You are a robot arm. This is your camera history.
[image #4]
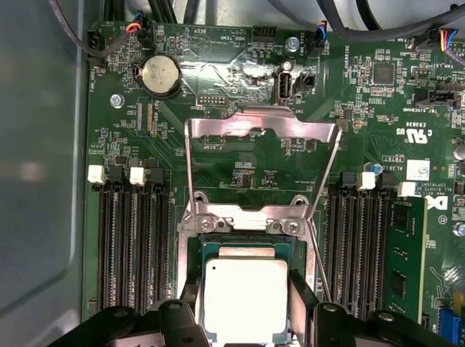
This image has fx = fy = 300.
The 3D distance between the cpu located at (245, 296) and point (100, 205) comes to 9.0 centimeters.
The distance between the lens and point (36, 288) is 12.5 centimeters.
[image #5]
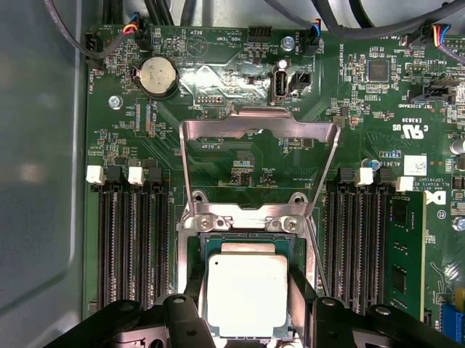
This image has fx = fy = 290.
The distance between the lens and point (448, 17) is 17.5 centimeters.
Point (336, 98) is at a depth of 16.3 centimeters.
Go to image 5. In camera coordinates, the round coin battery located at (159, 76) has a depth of 15.6 centimeters.
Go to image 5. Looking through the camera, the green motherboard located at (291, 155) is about 16.2 centimeters away.
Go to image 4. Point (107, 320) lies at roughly 9.3 centimeters from the camera.
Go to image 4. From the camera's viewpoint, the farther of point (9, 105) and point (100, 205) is point (100, 205).
